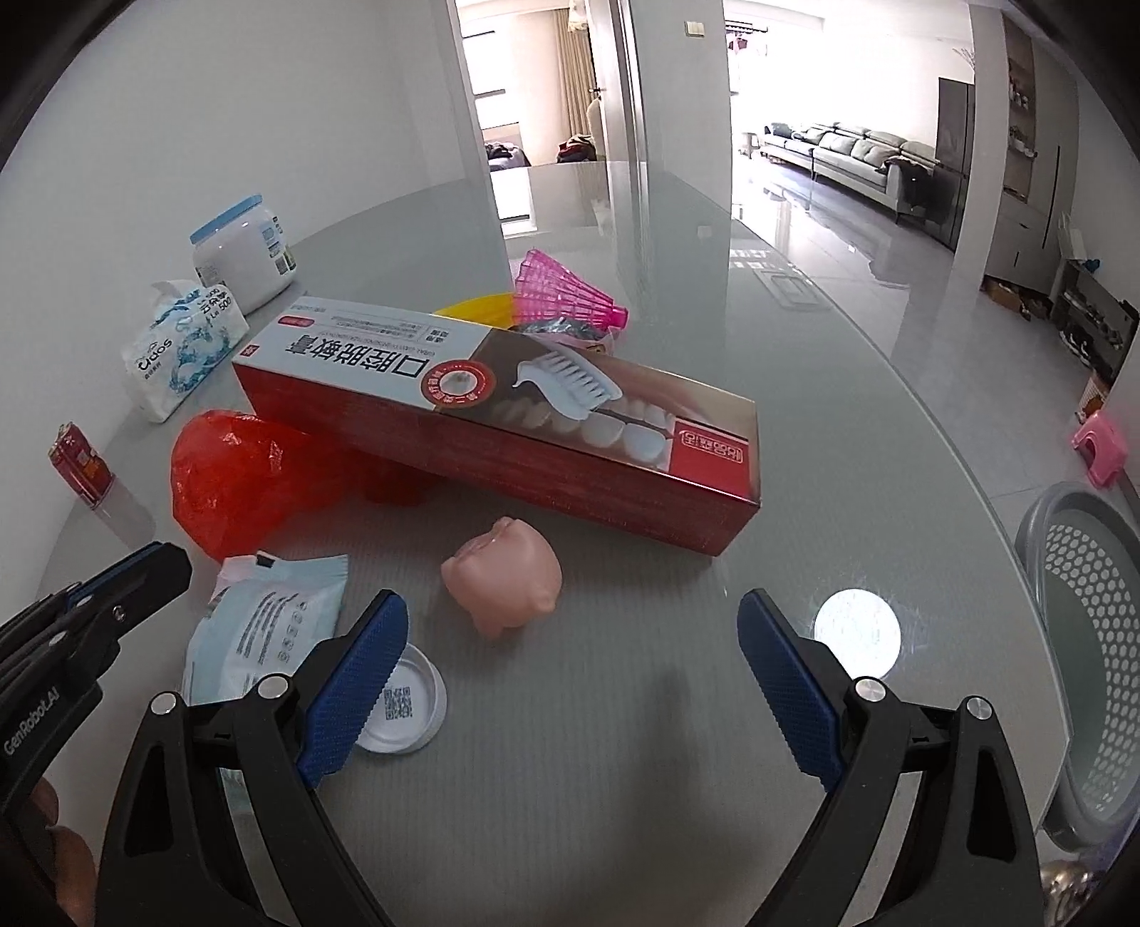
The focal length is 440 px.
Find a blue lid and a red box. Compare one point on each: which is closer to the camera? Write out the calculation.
Blue lid: at (247, 204), depth ≈ 37.0 cm
Red box: at (615, 442), depth ≈ 13.1 cm
Comparison: 13.1 < 37.0
Closer to the camera: red box
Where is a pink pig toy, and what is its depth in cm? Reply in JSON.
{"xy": [504, 574], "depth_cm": 12.0}
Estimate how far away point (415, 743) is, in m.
0.116
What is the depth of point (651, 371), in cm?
15.3
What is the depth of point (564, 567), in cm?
16.0
